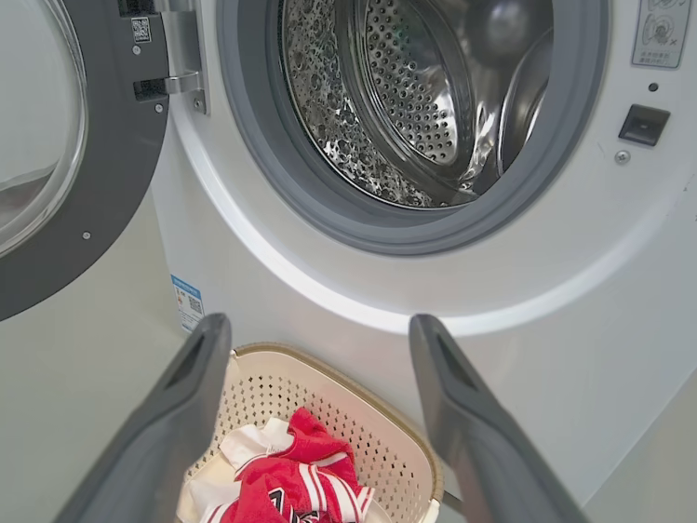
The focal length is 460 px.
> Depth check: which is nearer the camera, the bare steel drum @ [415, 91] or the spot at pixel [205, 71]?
the spot at pixel [205, 71]
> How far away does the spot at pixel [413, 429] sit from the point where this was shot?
0.460 m
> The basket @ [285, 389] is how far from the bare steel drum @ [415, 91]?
0.506 m
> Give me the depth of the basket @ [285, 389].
0.558 m
